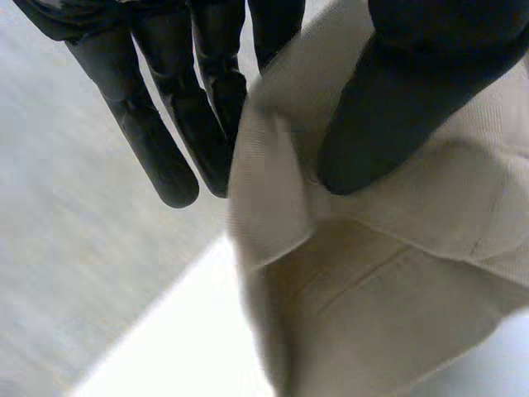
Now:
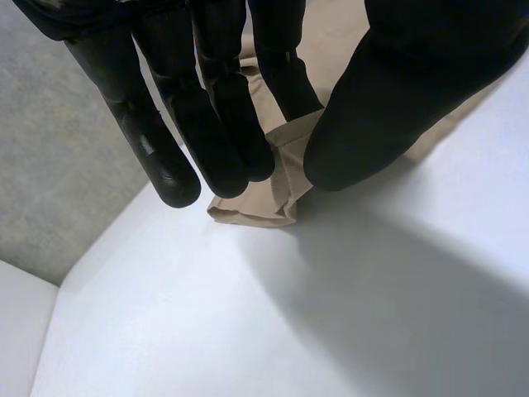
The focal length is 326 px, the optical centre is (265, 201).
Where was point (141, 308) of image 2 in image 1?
out of view
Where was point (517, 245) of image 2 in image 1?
out of view
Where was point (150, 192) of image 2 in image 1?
[171, 332]
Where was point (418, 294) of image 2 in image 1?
out of view
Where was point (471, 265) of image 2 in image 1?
out of view
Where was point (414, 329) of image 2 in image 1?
out of view
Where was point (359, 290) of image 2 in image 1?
out of view
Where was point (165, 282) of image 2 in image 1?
out of view
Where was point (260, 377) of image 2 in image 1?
out of view
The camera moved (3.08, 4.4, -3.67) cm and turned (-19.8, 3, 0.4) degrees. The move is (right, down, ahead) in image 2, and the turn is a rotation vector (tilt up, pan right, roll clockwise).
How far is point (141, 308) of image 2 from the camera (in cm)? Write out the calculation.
In image 1: out of view, so can't triangulate
Depth: about 34.7 cm
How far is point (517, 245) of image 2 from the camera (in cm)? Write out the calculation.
In image 1: out of view, so can't triangulate
Depth: about 14.7 cm
